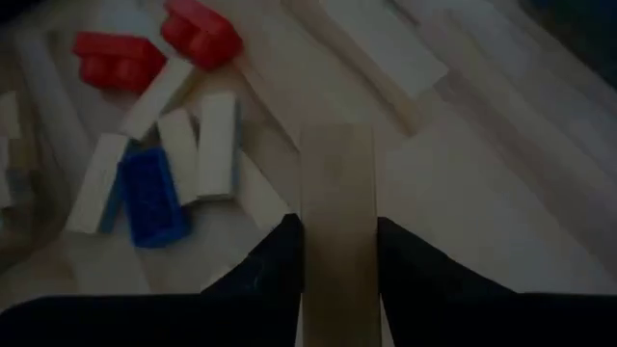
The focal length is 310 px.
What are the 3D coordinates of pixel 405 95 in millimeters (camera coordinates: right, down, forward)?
(75, -61, 243)

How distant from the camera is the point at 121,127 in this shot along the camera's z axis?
246 millimetres

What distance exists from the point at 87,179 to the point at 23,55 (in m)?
0.183

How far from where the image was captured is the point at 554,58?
24.1cm

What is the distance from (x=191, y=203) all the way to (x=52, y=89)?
196mm

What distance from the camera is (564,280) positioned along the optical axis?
0.622 ft

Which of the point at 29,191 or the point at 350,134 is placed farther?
the point at 29,191

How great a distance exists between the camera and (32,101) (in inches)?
11.00

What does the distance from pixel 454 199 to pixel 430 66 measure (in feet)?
0.358

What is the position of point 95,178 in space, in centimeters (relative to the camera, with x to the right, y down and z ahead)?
(-15.9, 0.3, 23.1)

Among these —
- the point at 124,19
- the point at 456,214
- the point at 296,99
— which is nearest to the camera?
the point at 456,214

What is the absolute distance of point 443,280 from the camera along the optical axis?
63mm

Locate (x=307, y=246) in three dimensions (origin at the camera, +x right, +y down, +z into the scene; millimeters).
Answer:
(-1, 21, 93)

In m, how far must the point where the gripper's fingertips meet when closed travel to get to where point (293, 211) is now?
0.114

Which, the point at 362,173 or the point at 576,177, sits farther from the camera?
the point at 576,177

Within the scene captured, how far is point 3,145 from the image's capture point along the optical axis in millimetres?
236

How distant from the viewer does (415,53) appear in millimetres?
255

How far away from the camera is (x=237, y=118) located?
23.5 cm

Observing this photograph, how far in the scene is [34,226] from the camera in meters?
0.231

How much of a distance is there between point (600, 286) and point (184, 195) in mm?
268

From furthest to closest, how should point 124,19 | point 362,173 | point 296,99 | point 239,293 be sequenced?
point 124,19, point 296,99, point 362,173, point 239,293

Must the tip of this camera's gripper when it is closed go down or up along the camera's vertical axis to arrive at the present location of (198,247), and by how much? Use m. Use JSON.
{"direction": "down", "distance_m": 0.032}

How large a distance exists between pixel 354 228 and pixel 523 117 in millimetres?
205

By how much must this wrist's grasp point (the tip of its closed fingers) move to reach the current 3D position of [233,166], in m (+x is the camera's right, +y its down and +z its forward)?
(-0.064, -0.025, 0.115)

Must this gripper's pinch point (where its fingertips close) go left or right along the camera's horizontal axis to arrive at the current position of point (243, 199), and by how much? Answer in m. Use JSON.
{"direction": "left", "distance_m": 0.058}

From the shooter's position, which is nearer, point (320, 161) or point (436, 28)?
point (320, 161)

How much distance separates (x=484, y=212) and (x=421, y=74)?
0.379ft
